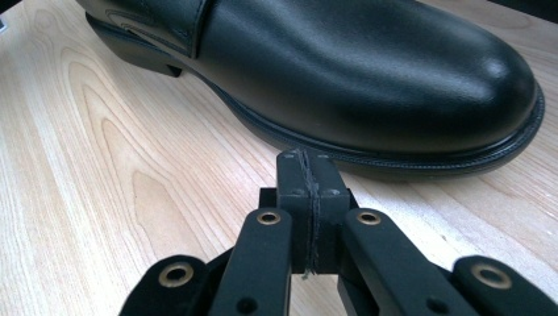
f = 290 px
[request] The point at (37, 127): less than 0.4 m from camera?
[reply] yes
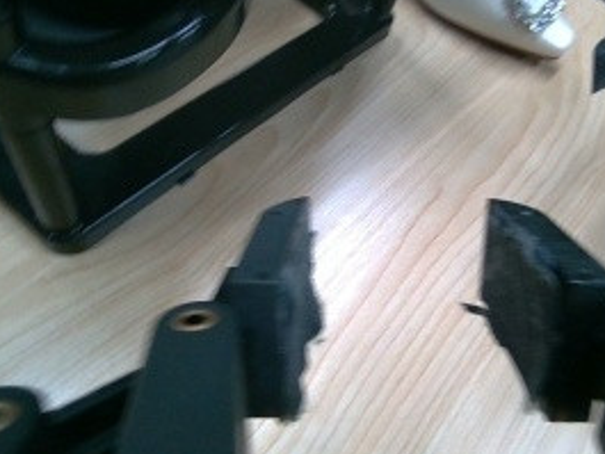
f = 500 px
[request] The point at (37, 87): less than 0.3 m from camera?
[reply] yes
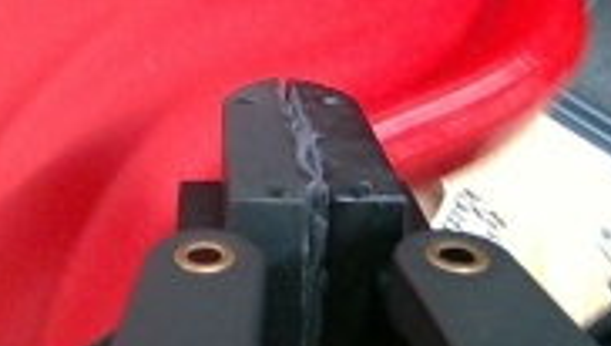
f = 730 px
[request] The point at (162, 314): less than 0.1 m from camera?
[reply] yes
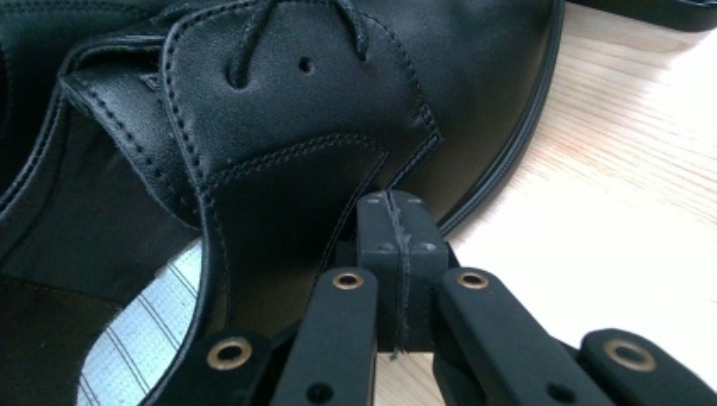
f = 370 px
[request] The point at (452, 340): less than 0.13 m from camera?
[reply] yes
